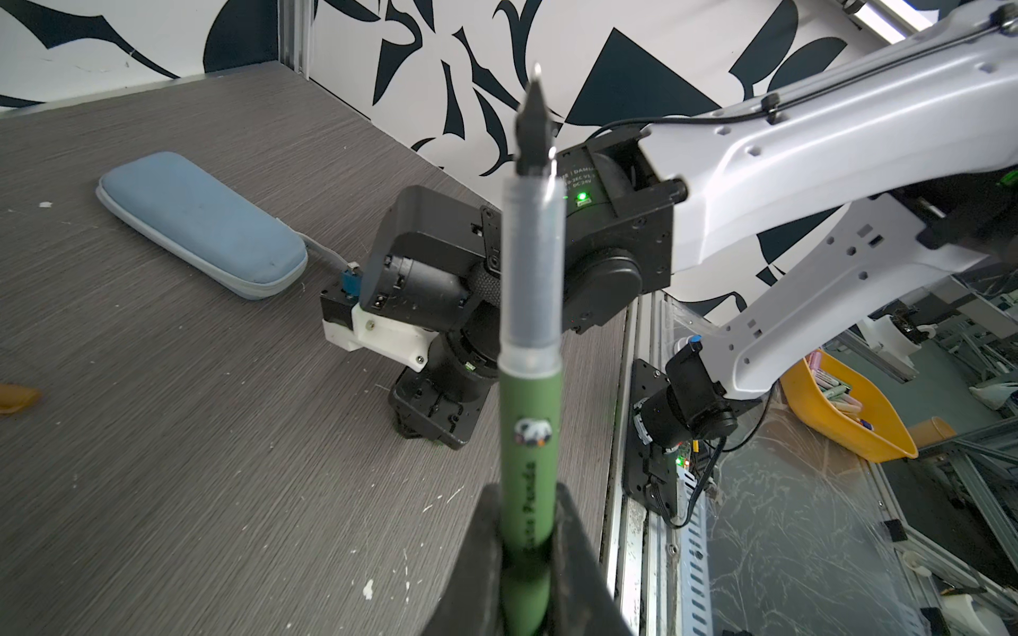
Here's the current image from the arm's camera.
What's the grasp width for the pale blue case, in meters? 0.080
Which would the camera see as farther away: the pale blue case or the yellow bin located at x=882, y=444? yellow bin
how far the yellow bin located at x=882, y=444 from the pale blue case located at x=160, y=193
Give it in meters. 1.074
